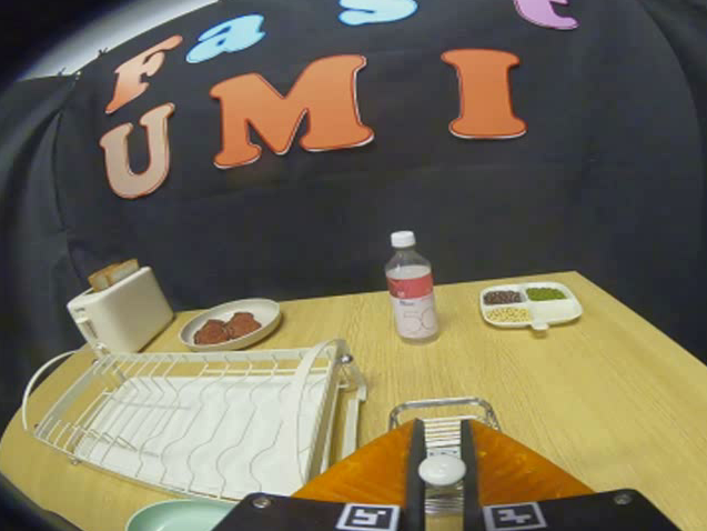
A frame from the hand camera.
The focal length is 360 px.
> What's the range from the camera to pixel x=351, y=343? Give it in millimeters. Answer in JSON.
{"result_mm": 513}
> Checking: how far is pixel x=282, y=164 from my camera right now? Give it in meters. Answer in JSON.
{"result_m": 0.692}
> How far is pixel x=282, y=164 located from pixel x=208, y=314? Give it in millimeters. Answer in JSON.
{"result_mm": 358}
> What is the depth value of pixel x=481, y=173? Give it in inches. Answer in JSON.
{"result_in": 24.8}
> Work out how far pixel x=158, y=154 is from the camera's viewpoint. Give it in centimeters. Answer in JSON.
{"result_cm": 74.3}
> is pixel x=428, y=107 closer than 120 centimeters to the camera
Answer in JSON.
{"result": true}
